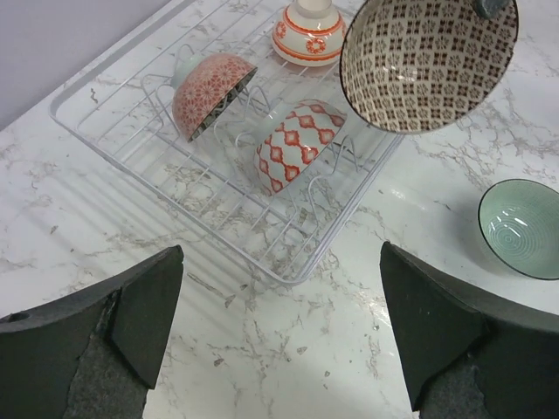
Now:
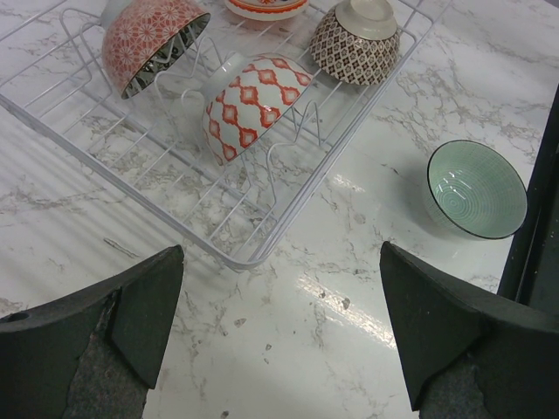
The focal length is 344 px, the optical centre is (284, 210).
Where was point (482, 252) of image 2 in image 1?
[540, 289]
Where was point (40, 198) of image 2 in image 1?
[137, 238]
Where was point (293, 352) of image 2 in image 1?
[350, 379]
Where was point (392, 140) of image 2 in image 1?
[445, 176]
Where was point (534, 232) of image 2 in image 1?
out of view
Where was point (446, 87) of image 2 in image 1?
[502, 119]
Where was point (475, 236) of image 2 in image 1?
[529, 277]
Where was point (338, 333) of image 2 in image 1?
[391, 364]
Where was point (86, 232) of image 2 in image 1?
hidden
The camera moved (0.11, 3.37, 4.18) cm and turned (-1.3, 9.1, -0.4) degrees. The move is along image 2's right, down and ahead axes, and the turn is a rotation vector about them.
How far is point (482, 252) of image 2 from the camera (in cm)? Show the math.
Same point in image 1: (540, 289)
Lens distortion: small
Without the rotation = (540, 289) rotated by (1.3, -9.1, 0.4) degrees = (462, 275)
Disparity in y = 275 - 252 = 23 px
Pixels from centre = 275 - 210 = 65 px
Depth = (focal length * move down - pixels from centre * move ahead) / disparity = (344 * 3.37 - 65 * 4.18) / 23 = (1159.28 - 271.7) / 23 = 887.58 / 23 = 38.6 cm
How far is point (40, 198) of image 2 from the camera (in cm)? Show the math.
Same point in image 1: (137, 238)
Lens distortion: small
Without the rotation = (137, 238) rotated by (1.3, -9.1, 0.4) degrees = (67, 231)
Disparity in y = 231 - 198 = 33 px
Pixels from centre = 231 - 210 = 21 px
Depth = (focal length * move down - pixels from centre * move ahead) / disparity = (344 * 3.37 - 21 * 4.18) / 33 = (1159.28 - 87.78) / 33 = 1071.5 / 33 = 32.5 cm
